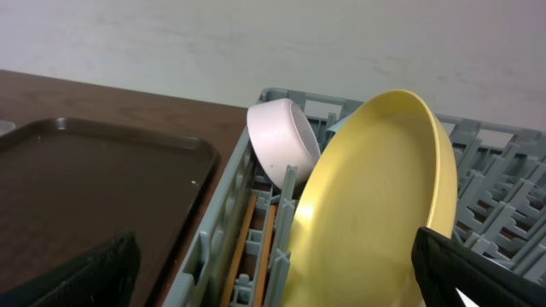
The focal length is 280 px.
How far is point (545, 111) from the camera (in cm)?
54.9
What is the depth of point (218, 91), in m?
0.60
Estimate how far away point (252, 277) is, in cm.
26.5
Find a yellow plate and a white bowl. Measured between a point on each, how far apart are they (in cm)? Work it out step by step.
Yellow plate: pixel (380, 192), depth ≈ 19.8 cm
White bowl: pixel (283, 139), depth ≈ 29.8 cm
Gap in the image plane ≈ 7.7 cm
Depth gap = 29.8 - 19.8 = 10.0 cm
Distance = sqrt(gap in the image plane^2 + depth gap^2) = sqrt(7.7^2 + 10.0^2) = 12.6 cm
